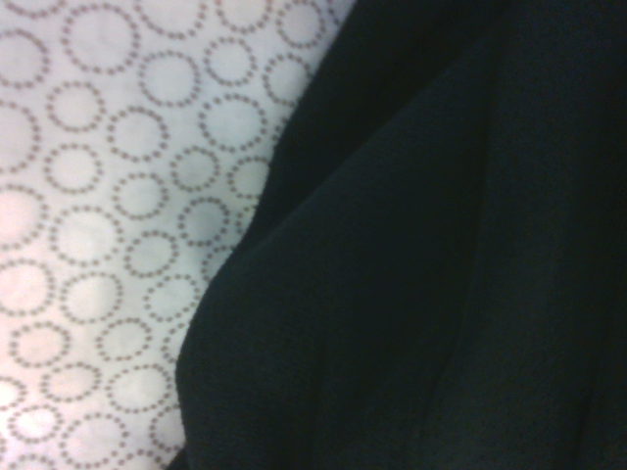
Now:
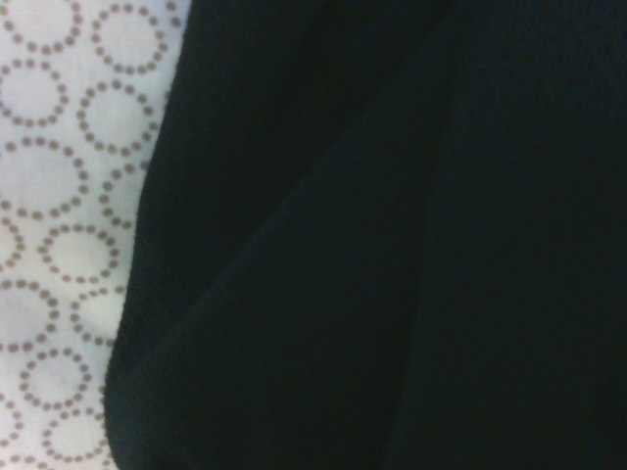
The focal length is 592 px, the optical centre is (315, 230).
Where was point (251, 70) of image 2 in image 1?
[380, 44]
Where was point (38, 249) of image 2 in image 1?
[228, 175]
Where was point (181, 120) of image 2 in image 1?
[330, 81]
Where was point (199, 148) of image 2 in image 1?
[342, 101]
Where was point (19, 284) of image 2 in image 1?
[212, 200]
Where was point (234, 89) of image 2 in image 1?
[368, 58]
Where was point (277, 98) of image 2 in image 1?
[395, 64]
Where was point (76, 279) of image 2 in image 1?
[250, 197]
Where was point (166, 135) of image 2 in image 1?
[318, 92]
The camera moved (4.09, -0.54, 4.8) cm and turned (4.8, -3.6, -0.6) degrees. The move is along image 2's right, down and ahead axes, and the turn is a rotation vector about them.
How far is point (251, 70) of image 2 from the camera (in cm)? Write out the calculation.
Same point in image 1: (380, 44)
Lens distortion: small
Without the rotation = (380, 44) rotated by (-4.8, 3.6, 0.6) degrees = (418, 97)
Shift in x = 418 − 251 = 167 px
Pixels from centre = 418 − 315 = 103 px
Depth = (focal length × move right − pixels from centre × move ahead) / shift = (592 × 4.09 − 103 × 4.8) / 167 = (2421.28 − 494.4) / 167 = 1926.88 / 167 = 11.5 cm
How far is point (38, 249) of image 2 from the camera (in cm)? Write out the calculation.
Same point in image 1: (228, 175)
Lens distortion: small
Without the rotation = (228, 175) rotated by (-4.8, 3.6, 0.6) degrees = (266, 224)
Shift in x = 266 − 38 = 228 px
Pixels from centre = 266 − 315 = -49 px
Depth = (focal length × move right − pixels from centre × move ahead) / shift = (592 × 4.09 − (-49) × 4.8) / 228 = (2421.28 − (-235.2)) / 228 = 2656.48 / 228 = 11.7 cm
